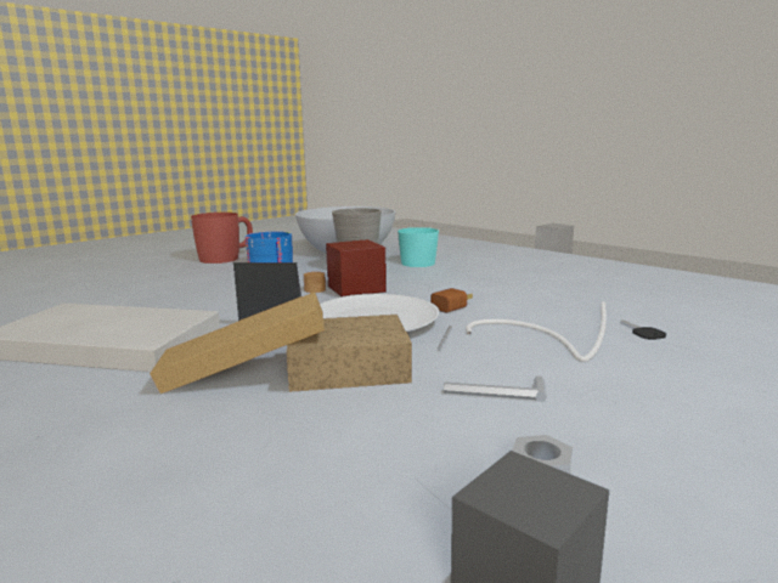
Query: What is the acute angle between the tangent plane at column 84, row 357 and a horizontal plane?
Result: 90°
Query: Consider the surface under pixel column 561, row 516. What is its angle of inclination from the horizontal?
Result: 0°
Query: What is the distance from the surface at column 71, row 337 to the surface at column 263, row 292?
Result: 18 cm
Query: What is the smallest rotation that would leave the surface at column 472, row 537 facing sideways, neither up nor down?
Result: 0°
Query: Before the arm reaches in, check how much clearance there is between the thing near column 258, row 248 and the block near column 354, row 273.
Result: 15 cm
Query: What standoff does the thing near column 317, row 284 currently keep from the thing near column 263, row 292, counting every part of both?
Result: 11 cm
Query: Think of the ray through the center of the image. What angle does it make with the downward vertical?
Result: 75°
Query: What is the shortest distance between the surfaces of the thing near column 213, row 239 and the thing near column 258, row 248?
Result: 3 cm
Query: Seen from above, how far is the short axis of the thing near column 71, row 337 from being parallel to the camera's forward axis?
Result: 12°
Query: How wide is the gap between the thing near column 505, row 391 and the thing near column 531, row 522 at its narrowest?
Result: 15 cm
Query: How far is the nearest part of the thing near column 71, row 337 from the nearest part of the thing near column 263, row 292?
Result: 2 cm
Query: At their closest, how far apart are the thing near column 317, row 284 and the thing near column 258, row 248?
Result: 14 cm
